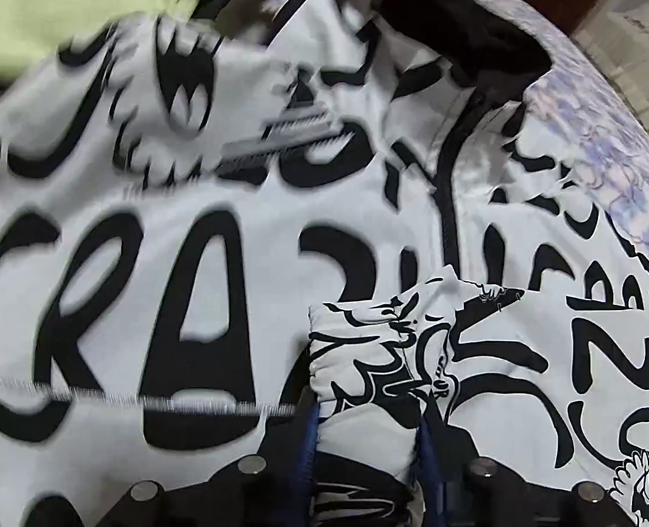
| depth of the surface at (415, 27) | 24 centimeters. |
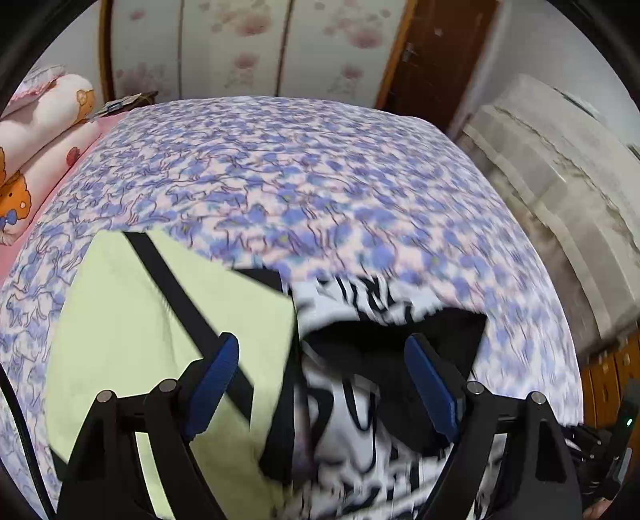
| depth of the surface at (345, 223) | 42 centimeters. |
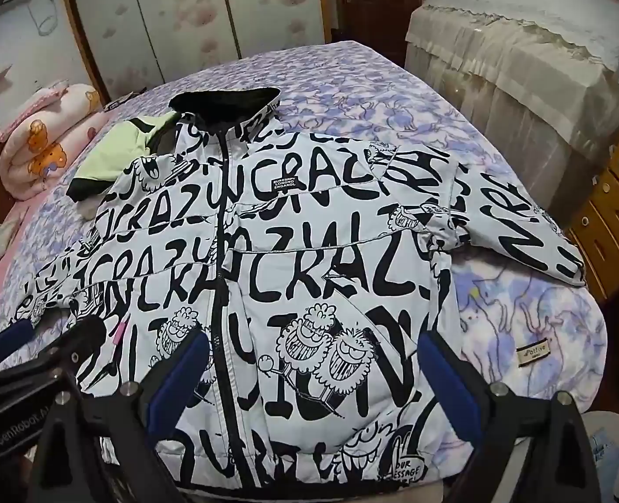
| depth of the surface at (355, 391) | 23 centimeters. |
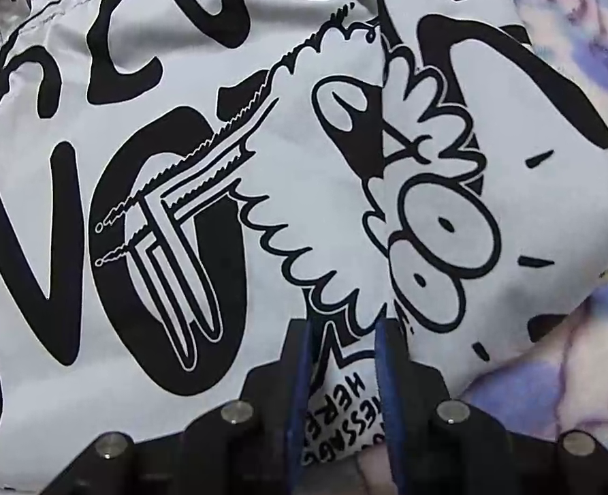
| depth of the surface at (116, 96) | 16 centimeters. |
